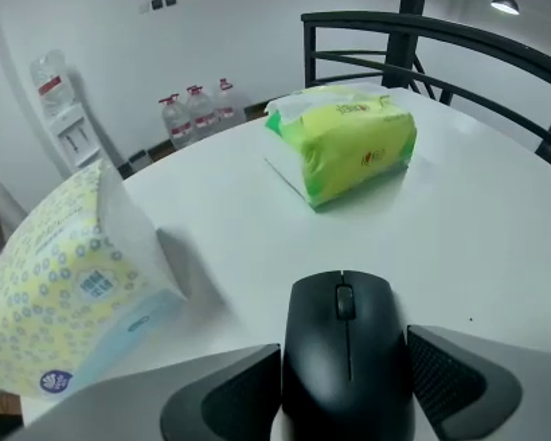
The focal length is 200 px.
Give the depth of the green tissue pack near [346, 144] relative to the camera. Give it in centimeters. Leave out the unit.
14.3

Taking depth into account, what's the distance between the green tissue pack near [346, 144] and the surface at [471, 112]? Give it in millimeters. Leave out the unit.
4612

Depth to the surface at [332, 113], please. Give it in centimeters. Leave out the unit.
15.0

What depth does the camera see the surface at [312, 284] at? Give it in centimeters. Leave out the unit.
11.1

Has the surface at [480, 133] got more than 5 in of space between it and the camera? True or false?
true

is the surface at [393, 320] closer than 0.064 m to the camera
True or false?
false

